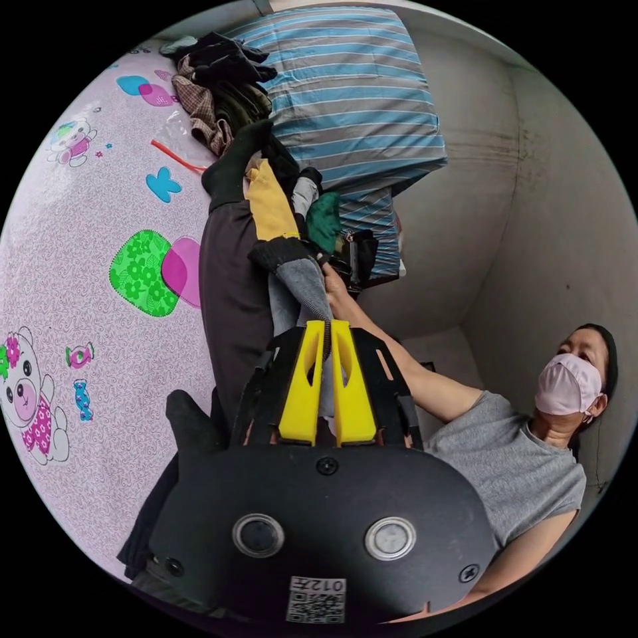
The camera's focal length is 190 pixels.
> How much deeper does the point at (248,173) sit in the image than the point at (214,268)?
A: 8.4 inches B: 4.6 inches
A
